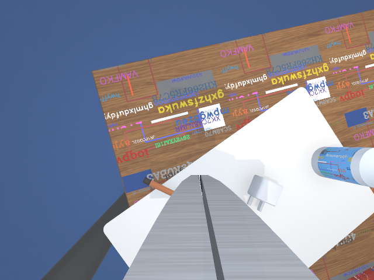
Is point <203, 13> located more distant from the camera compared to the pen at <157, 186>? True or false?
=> True
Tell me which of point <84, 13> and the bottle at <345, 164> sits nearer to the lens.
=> The bottle at <345, 164>
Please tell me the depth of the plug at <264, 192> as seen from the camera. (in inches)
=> ~11.2 inches
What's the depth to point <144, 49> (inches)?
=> ~40.6 inches
